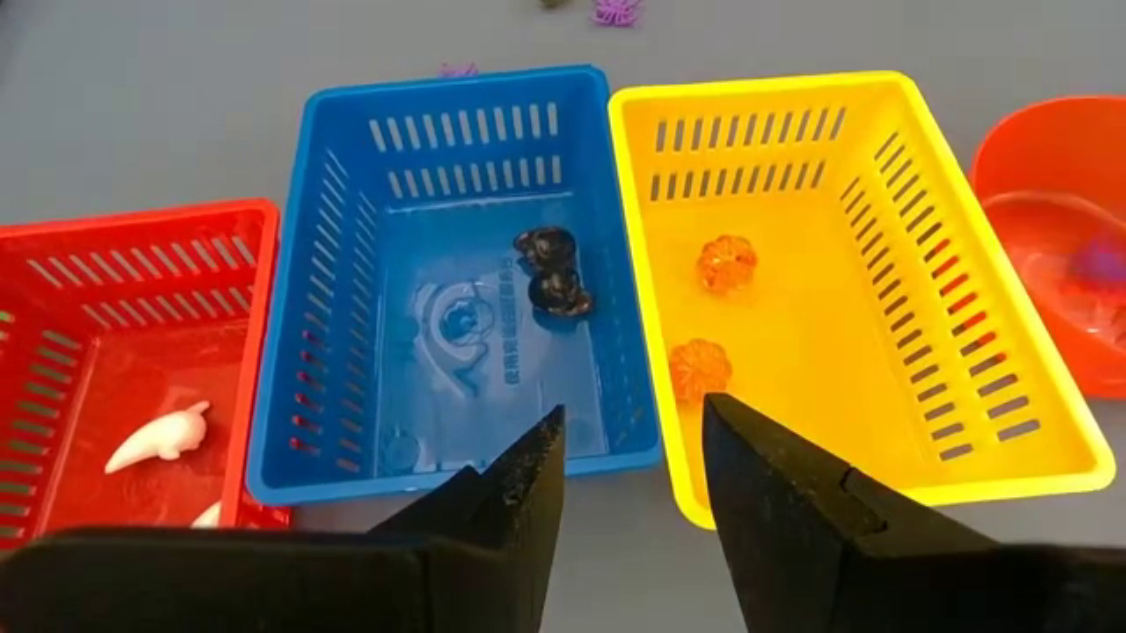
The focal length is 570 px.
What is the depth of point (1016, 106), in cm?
27.5
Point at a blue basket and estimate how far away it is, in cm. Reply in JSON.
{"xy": [416, 368], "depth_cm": 22.0}
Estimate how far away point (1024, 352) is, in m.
0.164
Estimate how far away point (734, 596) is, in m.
0.183
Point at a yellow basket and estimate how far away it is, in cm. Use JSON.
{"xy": [882, 334], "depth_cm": 21.8}
